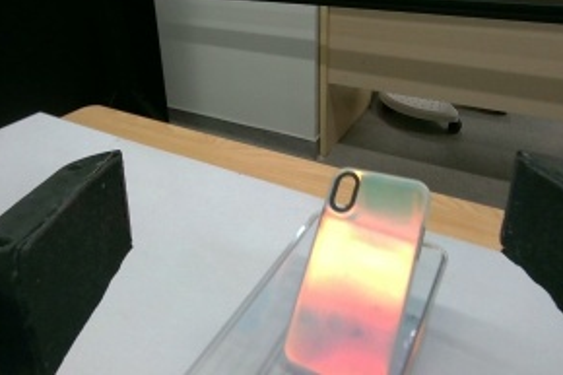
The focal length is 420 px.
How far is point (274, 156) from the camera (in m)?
0.584
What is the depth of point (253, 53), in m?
1.652
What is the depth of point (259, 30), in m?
1.595
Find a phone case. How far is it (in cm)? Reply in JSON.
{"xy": [356, 216], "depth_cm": 30.1}
